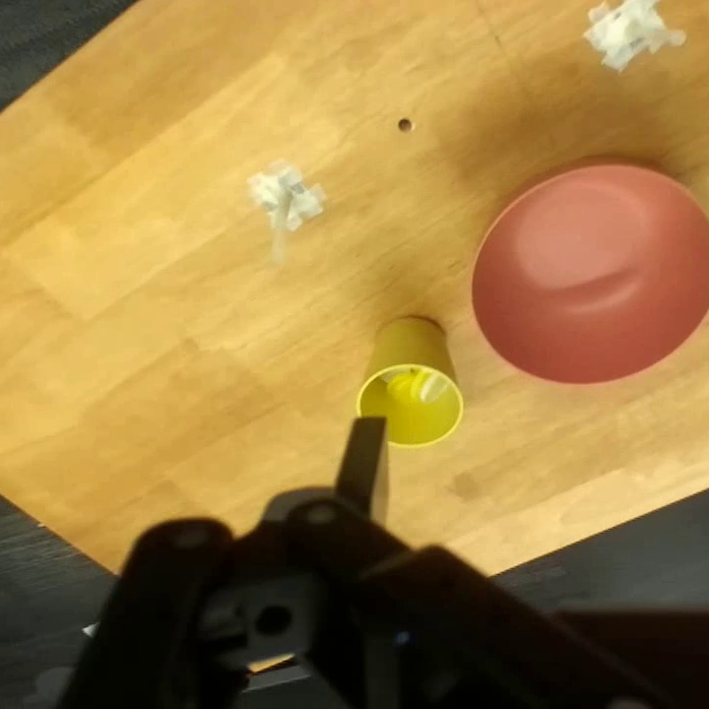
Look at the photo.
- Judging by the image, how wide do you think the pink bowl @ (598, 277) is?
1. 13.0 inches 2. 9.3 inches 3. 6.6 inches
- 3. 6.6 inches
- Now find how far the bench @ (105, 245) is from the yellow cup @ (412, 344).
1. 5.4 inches 2. 3.1 inches 3. 9.4 inches
- 3. 9.4 inches
